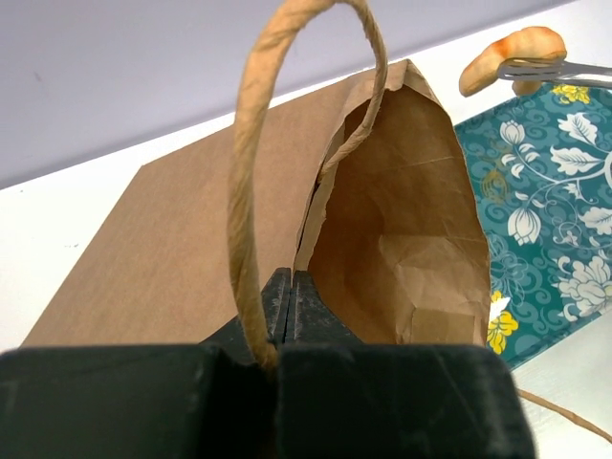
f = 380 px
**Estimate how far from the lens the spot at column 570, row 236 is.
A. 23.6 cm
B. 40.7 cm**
B

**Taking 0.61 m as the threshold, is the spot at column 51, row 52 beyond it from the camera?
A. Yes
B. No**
B

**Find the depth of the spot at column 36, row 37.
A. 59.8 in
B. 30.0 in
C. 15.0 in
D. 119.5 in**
C

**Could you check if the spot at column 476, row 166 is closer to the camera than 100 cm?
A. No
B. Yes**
B

